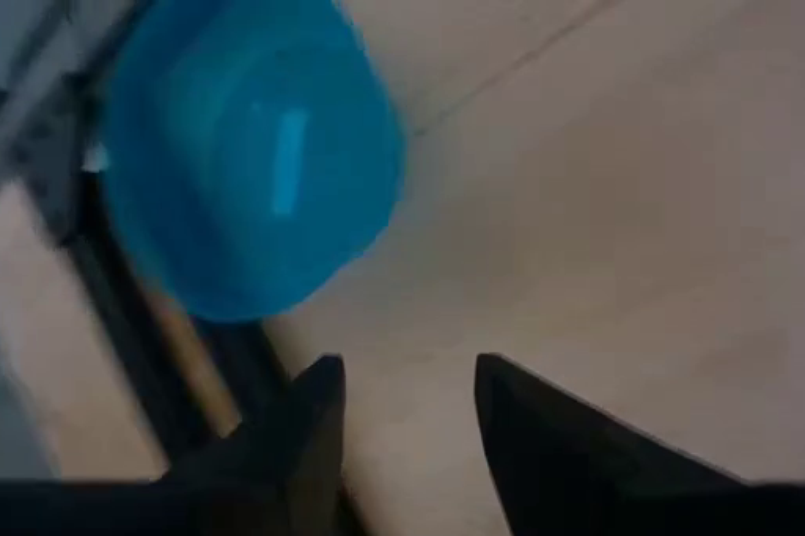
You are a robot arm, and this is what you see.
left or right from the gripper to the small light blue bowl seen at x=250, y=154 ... left
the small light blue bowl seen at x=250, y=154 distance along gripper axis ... 125 mm
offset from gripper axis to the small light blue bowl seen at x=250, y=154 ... left by 60 mm / up by 35 mm
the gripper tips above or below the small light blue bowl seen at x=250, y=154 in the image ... below
